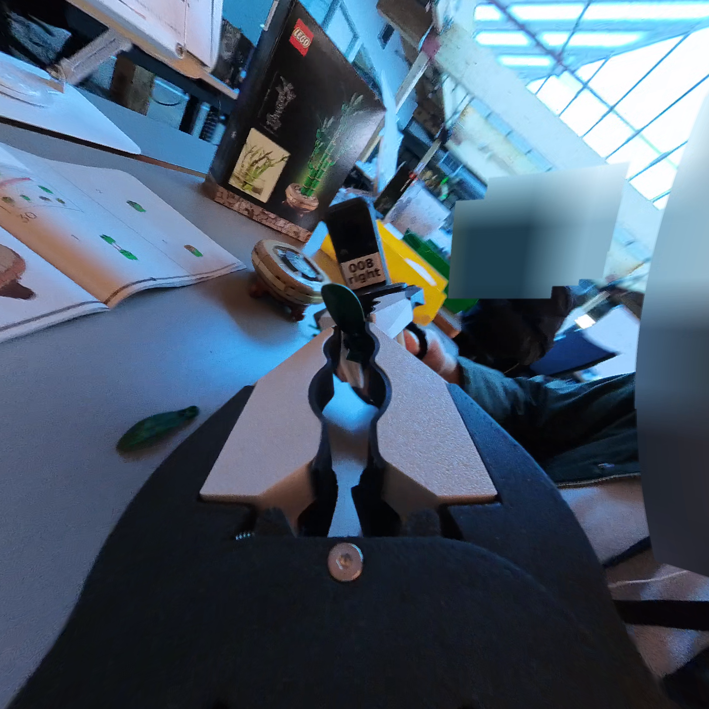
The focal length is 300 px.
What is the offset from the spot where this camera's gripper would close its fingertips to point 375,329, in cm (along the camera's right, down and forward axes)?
(1.0, 0.4, -2.7)

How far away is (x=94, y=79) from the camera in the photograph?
228.1 centimetres

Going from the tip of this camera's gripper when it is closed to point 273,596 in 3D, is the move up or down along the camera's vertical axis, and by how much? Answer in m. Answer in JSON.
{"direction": "down", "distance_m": 0.052}

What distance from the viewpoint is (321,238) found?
716 millimetres

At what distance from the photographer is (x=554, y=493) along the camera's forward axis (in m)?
0.06

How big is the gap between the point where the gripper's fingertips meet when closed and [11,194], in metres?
0.27

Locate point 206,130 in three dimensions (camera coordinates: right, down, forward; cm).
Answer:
(-106.1, -160.5, 212.8)

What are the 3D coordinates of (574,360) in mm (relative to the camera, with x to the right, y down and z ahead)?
(858, 24, 1161)

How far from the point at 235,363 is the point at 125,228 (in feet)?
0.57

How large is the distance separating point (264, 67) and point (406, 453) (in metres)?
0.52

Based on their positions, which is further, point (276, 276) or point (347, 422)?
point (276, 276)

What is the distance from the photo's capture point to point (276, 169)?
477 millimetres

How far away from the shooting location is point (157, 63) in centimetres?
146.4

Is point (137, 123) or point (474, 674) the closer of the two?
point (474, 674)

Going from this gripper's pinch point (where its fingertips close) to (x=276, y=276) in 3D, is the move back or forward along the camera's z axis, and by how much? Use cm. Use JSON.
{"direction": "forward", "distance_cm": 16.9}

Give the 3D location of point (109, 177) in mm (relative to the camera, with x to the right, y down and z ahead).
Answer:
(-273, -197, 331)

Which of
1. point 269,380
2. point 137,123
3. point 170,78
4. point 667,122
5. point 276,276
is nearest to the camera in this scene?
point 269,380

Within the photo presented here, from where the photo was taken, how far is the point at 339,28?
498.3 centimetres

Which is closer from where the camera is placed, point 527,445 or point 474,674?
point 474,674

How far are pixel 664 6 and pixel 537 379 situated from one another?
6.93 meters

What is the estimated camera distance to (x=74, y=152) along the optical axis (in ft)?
1.06

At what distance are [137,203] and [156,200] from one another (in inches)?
1.35

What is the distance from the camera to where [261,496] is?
0.06m

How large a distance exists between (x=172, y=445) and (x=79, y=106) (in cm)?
50.6

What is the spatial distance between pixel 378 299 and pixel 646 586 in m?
0.27

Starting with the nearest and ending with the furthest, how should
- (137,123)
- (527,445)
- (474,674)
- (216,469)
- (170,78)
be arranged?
(474,674) → (216,469) → (527,445) → (137,123) → (170,78)

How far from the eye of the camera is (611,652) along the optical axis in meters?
0.04
